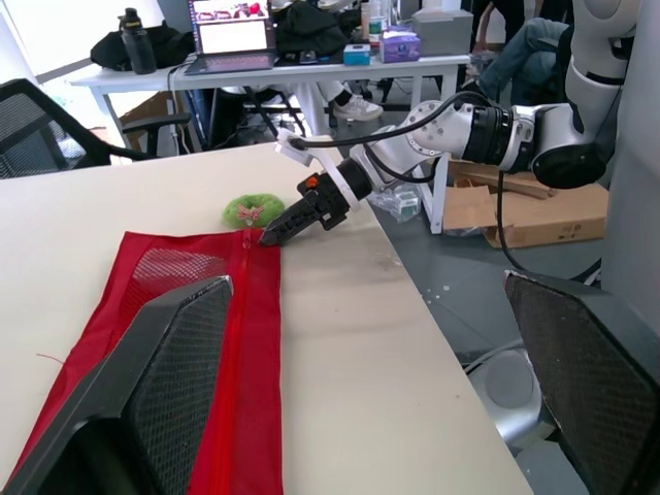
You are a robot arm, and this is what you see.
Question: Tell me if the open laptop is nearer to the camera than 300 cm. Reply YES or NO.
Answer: YES.

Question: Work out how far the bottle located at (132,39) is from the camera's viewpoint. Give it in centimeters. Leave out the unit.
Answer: 126.9

